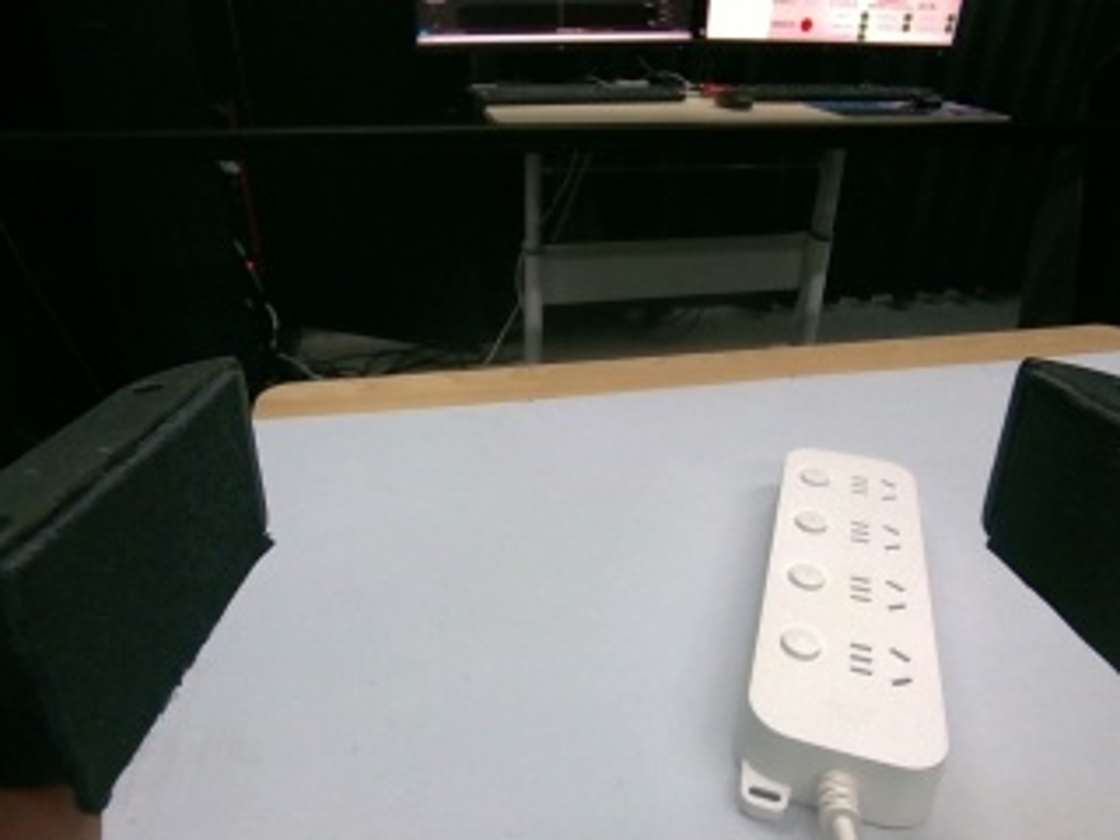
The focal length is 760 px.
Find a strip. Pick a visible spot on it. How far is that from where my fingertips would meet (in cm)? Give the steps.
Where the fingertips would meet: pixel (638, 434), depth ≈ 11.2 cm
Strip: pixel (848, 635), depth ≈ 30.5 cm
Ahead = object depth − fingertip depth = 30.5 − 11.2 = 19.3 cm
Right of the fingertips ≈ 10.2 cm
Down from the fingertips ≈ 8.4 cm
Straight-line distance = √(ahead² + right² + down²) = √(19.3² + 10.2² + 8.4²) = 23.4 cm
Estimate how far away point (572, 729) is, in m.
0.297
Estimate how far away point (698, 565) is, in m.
0.388
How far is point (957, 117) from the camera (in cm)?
146.6
